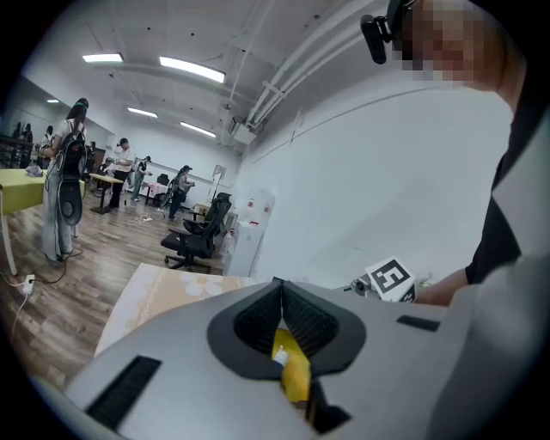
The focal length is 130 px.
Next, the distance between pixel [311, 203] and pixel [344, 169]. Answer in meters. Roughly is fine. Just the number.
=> 0.4
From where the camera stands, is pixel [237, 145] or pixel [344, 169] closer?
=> pixel [344, 169]
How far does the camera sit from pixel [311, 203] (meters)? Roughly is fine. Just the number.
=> 1.1
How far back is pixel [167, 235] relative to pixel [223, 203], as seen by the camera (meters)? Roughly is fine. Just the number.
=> 0.7
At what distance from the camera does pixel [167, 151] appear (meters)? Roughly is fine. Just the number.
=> 3.8
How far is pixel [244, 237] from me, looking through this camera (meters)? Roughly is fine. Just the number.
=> 1.5
